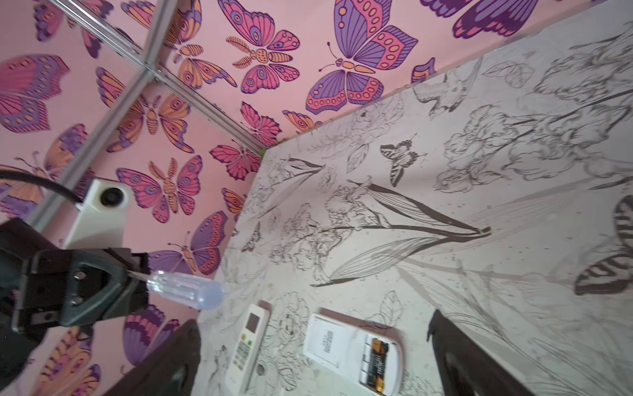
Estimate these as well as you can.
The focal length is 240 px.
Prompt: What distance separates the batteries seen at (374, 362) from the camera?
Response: 27.6 cm

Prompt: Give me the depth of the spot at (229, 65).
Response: 60.5 cm

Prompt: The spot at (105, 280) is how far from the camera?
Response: 24.2 cm

